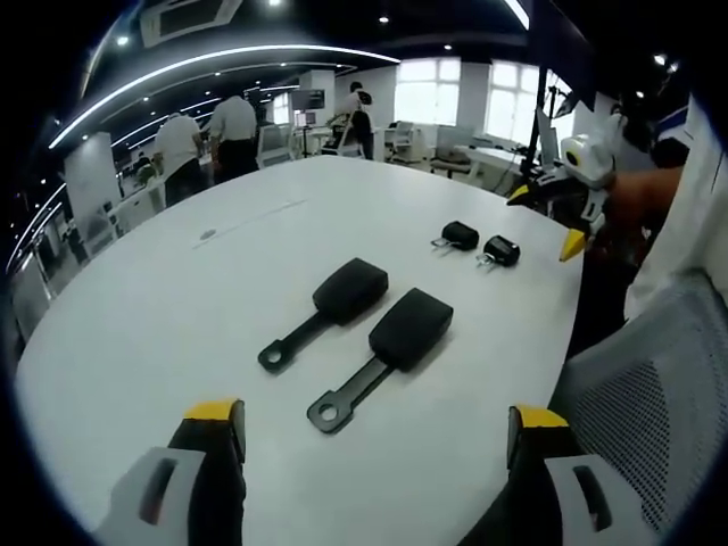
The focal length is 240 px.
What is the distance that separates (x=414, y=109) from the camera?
147.14 inches

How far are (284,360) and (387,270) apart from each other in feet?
0.57

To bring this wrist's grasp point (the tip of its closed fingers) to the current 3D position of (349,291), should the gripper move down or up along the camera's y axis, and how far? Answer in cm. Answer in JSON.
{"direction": "up", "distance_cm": 5.7}

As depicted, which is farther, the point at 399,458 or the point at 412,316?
the point at 412,316

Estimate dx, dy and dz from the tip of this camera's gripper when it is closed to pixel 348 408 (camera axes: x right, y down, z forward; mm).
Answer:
(-22, 33, 54)

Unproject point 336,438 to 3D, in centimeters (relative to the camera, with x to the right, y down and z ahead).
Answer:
(-2.7, 11.2, 15.6)

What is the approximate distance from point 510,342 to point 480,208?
15.25 inches

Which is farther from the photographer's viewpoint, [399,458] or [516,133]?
[516,133]

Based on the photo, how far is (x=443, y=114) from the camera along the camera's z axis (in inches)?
136.73

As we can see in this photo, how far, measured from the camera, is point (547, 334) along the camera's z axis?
0.759ft

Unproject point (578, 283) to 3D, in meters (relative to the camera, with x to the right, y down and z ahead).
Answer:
(0.360, -0.011, 0.309)

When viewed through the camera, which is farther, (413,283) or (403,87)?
(403,87)

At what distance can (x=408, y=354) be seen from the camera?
0.625 ft

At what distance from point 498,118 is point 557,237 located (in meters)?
4.13

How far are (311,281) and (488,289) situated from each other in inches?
8.96

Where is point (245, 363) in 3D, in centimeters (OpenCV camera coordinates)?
(-11.9, 6.9, 19.7)

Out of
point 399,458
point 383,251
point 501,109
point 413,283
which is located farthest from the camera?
point 501,109

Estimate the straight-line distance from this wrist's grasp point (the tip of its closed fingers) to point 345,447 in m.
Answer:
0.07

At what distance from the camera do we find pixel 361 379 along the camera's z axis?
0.19 meters

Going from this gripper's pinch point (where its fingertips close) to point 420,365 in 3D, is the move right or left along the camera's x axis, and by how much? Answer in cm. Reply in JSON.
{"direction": "right", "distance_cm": 4.0}

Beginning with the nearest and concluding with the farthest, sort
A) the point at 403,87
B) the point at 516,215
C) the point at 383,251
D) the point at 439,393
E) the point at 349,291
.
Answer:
the point at 439,393 < the point at 349,291 < the point at 383,251 < the point at 516,215 < the point at 403,87

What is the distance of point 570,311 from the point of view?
10.25 inches

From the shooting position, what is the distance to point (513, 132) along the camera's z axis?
2874 millimetres

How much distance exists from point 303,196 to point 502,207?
49.7cm

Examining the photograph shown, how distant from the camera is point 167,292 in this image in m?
0.26

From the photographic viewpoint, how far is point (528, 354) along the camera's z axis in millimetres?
213

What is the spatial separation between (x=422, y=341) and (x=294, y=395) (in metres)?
0.12
